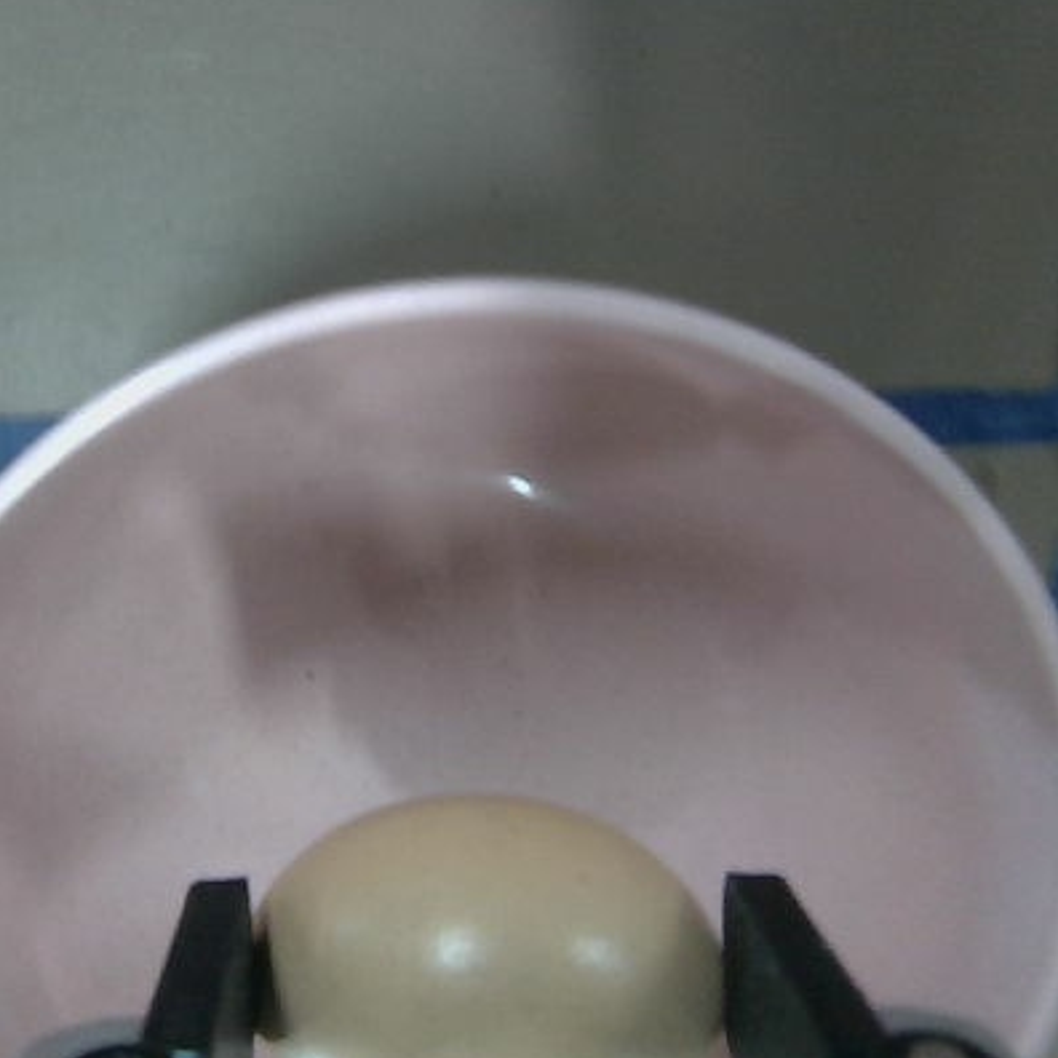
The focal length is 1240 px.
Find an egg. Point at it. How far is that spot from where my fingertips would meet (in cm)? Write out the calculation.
Where the fingertips would meet: at (482, 945), depth ~ 16.0 cm
Egg: at (495, 971), depth ~ 14.3 cm
Ahead = object depth - fingertip depth = 14.3 - 16.0 = -1.7 cm
Right of the fingertips ~ 0.0 cm
Down from the fingertips ~ -0.3 cm
Straight-line distance = sqrt(ahead**2 + right**2 + down**2) = sqrt((-1.7)**2 + 0.0**2 + (-0.3)**2) = 1.7 cm
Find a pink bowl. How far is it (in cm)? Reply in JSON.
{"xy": [567, 543], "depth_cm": 20.0}
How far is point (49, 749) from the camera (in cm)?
18.6
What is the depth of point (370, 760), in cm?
21.0
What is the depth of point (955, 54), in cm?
19.2
